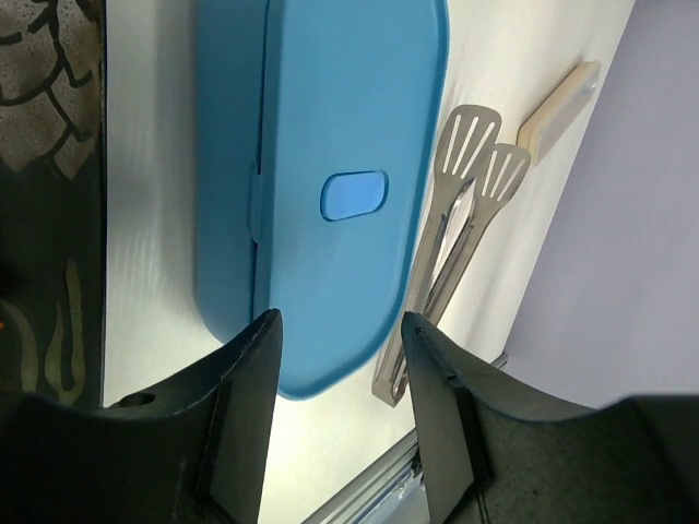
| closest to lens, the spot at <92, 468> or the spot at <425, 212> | the spot at <92, 468> |
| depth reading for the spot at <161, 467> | 5 centimeters |
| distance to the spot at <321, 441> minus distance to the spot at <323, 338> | 15 centimeters |
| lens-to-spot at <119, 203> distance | 16 centimeters |
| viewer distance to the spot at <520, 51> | 39 centimeters |
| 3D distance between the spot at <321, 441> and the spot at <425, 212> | 21 centimeters |
